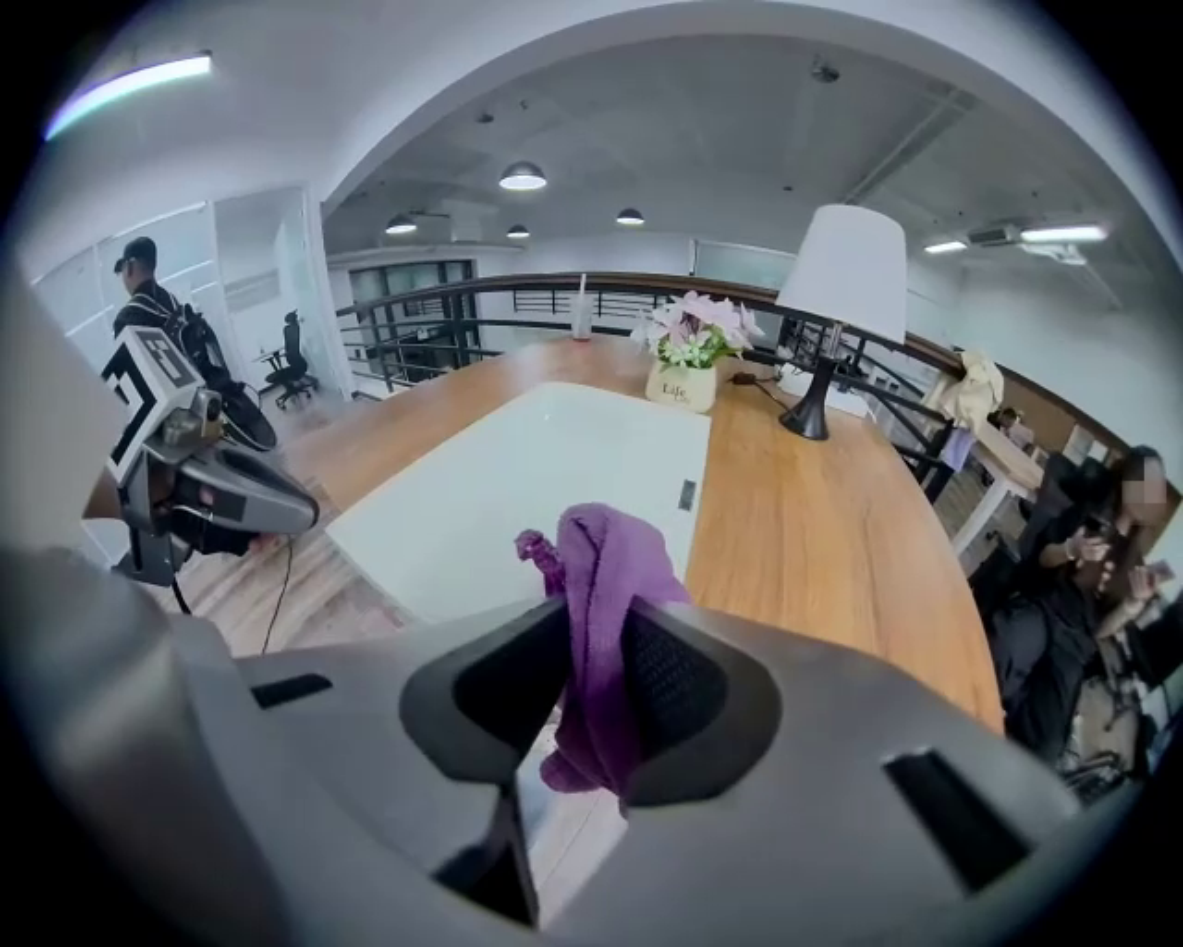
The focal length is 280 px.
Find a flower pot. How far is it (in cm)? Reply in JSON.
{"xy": [675, 385], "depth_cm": 44.9}
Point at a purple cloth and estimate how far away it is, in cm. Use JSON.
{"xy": [610, 561], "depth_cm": 9.6}
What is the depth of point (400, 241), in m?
3.644
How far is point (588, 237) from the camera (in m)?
4.887
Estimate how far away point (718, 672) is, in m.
0.056
